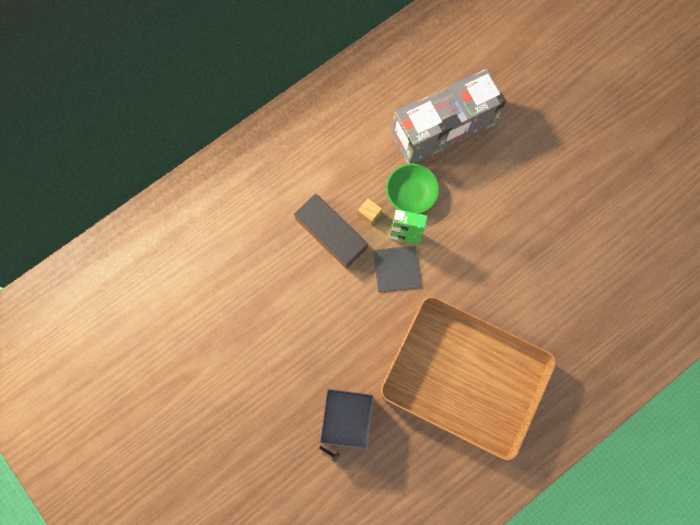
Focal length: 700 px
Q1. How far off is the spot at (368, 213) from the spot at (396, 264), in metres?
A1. 0.098 m.

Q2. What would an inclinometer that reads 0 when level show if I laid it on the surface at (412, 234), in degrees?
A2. 90 degrees.

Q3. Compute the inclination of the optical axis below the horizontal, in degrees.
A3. 78 degrees.

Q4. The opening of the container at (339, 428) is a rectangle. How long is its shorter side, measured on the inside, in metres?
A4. 0.069 m.

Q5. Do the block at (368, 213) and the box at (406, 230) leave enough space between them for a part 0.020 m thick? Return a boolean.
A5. True

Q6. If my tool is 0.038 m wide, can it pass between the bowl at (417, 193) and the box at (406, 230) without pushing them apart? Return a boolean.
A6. False

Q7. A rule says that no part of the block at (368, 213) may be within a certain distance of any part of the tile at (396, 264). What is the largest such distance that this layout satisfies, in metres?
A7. 0.045 m.

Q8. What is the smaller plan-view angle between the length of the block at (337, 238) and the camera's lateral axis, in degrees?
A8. 45 degrees.

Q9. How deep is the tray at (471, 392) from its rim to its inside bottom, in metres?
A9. 0.045 m.

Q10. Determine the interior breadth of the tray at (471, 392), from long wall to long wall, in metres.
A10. 0.179 m.

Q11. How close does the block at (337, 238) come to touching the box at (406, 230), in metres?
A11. 0.041 m.

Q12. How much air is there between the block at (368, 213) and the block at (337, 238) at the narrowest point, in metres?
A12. 0.030 m.

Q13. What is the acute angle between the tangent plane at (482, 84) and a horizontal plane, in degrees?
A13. 0 degrees.

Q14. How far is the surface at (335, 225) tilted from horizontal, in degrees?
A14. 0 degrees.

